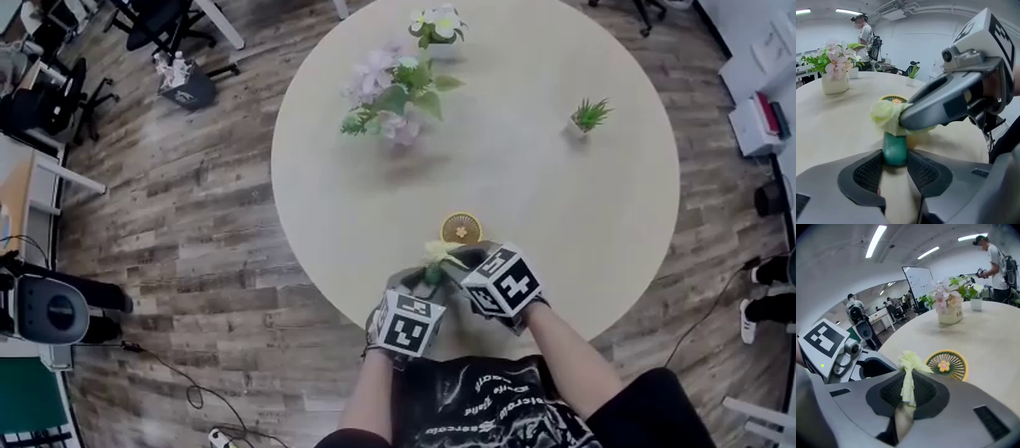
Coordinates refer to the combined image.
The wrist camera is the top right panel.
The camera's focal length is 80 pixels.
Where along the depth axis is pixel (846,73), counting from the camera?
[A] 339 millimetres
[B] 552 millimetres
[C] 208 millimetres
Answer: [C]
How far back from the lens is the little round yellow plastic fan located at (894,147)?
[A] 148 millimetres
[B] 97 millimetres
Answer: [B]
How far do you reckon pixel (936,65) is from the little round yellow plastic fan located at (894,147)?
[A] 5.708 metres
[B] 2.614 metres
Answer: [B]
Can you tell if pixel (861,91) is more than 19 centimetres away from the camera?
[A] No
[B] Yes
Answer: [B]
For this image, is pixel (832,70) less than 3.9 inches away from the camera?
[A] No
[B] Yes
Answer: [A]
